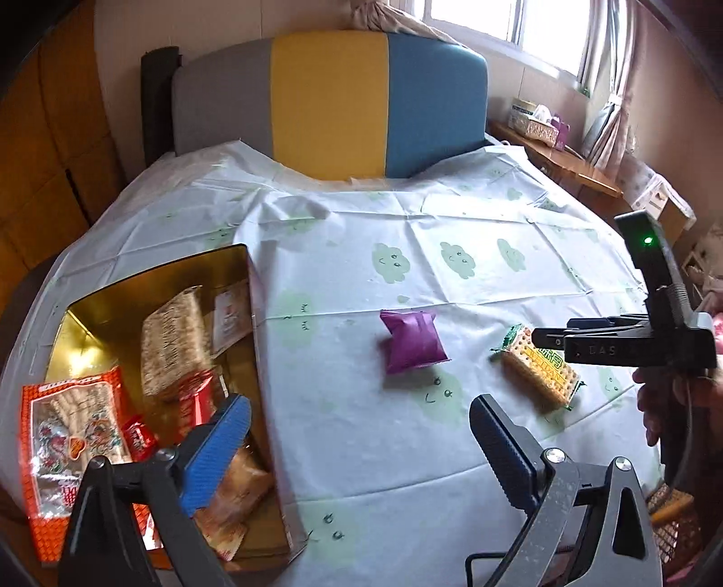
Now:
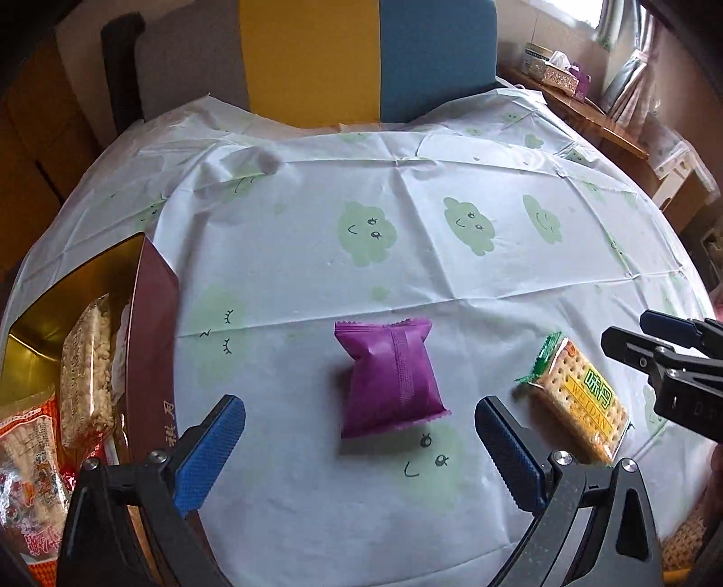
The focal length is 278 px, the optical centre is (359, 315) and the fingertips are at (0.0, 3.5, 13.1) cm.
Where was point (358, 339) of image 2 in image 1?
[396, 317]
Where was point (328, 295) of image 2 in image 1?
[369, 299]
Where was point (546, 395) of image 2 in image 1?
[512, 358]
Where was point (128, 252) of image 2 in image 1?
[212, 260]
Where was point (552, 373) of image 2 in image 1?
[515, 344]
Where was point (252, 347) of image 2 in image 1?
[322, 326]
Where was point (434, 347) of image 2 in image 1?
[437, 329]
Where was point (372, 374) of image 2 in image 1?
[406, 333]
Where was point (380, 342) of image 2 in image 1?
[409, 318]
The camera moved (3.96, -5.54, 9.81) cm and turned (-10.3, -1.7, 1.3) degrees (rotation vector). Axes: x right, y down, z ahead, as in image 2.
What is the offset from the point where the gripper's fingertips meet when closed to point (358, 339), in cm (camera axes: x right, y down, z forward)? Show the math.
Match in image 1: (396, 317)
Lens distortion: small
Without the rotation = (396, 317) rotated by (10.3, 1.7, -1.3) degrees = (405, 265)
Shift in y = 265 − 339 = -74 px
Pixels from centre = 265 − 315 = -50 px
Depth = (focal length × move down − pixels from centre × move ahead) / shift = (278 × (-5.54) − (-50) × 9.81) / (-74) = (-1540.12 − (-490.5)) / (-74) = -1049.62 / (-74) = 14.2 cm
Right of the camera = (x − centre x) × depth / focal length = (358 − 359) × 14.2 / 278 = -0.1 cm
Down from the camera = (y − centre y) × depth / focal length = (339 − 315) × 14.2 / 278 = 1.2 cm
From the fingertips = (right, down, depth) − fingertips = (-0.1, 1.2, 14.2) − (0.0, 3.5, 13.1) = (-0.1, -2.3, 1.1) cm
Between the fingers? no
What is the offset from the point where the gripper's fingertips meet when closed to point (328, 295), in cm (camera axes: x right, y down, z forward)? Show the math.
Match in image 1: (369, 299)
Lens distortion: small
Without the rotation = (369, 299) rotated by (10.3, 1.7, -1.3) degrees = (377, 247)
Shift in x = 377 − 328 = 49 px
Pixels from centre = 377 − 359 = 18 px
Depth = (focal length × move right − pixels from centre × move ahead) / shift = (278 × 3.96 − 18 × 9.81) / 49 = (1100.88 − 176.58) / 49 = 924.3 / 49 = 18.9 cm
Right of the camera = (x − centre x) × depth / focal length = (328 − 359) × 18.9 / 278 = -2.1 cm
Down from the camera = (y − centre y) × depth / focal length = (295 − 315) × 18.9 / 278 = -1.4 cm
From the fingertips = (right, down, depth) − fingertips = (-2.1, -1.4, 18.9) − (0.0, 3.5, 13.1) = (-2.1, -4.9, 5.8) cm
Between the fingers? no
